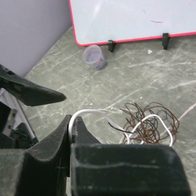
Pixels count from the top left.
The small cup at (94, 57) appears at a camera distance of 20.5 inches.
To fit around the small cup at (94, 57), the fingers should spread 2.2 inches.
